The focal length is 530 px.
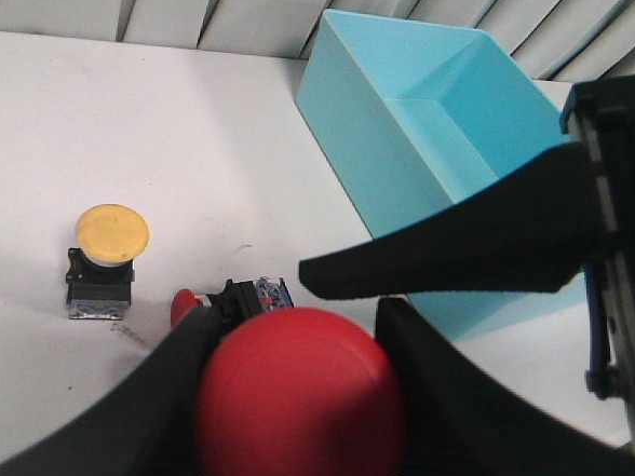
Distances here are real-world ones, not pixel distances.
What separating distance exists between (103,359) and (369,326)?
193mm

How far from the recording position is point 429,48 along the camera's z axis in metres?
0.551

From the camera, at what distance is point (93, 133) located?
40.6 centimetres

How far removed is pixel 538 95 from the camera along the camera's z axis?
538 millimetres

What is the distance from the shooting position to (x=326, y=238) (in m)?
0.444

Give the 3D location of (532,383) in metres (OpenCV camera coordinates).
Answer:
(0.175, 0.118, 0.443)

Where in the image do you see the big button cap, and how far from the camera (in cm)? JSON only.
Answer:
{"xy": [299, 407], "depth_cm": 9.3}

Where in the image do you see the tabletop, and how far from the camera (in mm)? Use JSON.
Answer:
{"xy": [93, 120], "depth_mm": 413}

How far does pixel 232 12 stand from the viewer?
0.490 meters

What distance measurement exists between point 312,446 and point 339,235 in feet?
1.189

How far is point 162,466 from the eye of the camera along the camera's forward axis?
7.8 centimetres

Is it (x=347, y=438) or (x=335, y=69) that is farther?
(x=335, y=69)

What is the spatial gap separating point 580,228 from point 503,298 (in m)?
0.257

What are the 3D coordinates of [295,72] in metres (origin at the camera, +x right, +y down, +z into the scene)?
(-0.024, -0.177, 0.559)

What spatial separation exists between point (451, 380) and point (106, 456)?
0.053m

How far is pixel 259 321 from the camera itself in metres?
0.104

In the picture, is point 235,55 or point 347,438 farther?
point 235,55

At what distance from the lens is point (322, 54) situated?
475mm

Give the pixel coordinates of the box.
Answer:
(416, 140)

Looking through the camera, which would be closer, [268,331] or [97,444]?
[97,444]
